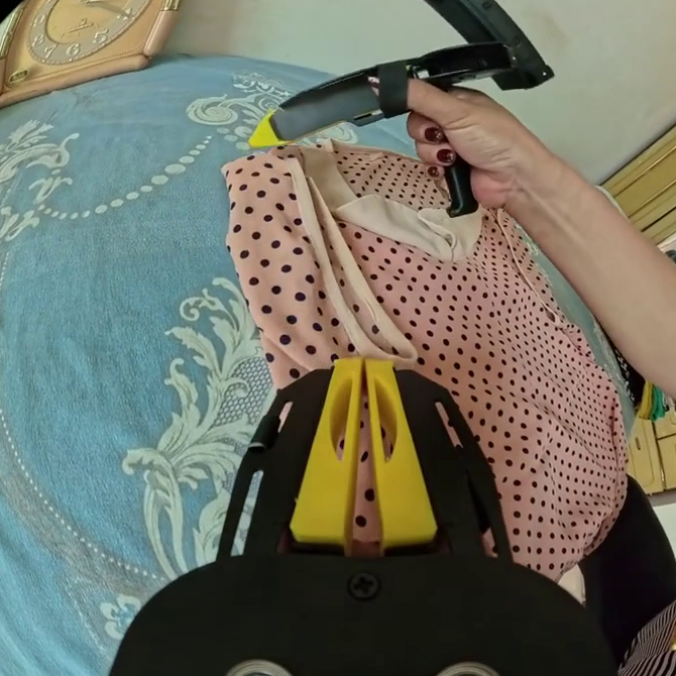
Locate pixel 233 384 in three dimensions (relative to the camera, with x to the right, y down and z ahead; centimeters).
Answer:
(-5.8, 2.5, 15.1)

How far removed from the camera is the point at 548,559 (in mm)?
146

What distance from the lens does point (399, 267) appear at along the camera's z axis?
0.243 m

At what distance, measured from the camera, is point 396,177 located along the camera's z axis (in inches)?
12.76

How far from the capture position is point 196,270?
6.78 inches

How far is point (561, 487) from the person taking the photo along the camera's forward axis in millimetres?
200

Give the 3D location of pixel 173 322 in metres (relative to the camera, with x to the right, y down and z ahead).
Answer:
(-0.096, -0.011, 0.152)

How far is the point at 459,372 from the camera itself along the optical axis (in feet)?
0.698

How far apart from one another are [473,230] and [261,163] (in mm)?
259

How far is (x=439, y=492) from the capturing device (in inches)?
2.49

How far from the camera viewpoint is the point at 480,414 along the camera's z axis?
0.199 meters

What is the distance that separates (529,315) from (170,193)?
0.398m

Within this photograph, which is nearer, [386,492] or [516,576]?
[516,576]

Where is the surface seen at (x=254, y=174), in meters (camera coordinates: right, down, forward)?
(-0.065, -0.126, 0.195)

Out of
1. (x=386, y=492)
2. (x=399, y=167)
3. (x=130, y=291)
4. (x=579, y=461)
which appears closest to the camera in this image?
(x=386, y=492)

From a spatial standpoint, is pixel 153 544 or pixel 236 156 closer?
pixel 153 544

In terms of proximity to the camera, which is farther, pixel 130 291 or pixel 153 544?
pixel 130 291

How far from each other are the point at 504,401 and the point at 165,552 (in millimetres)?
264

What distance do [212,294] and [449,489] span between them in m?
0.166

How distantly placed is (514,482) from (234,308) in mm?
246

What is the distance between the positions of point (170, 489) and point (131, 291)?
0.116m

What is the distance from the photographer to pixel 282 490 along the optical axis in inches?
2.64

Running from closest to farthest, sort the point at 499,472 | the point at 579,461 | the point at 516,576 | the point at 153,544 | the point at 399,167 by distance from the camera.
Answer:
the point at 516,576
the point at 153,544
the point at 499,472
the point at 579,461
the point at 399,167
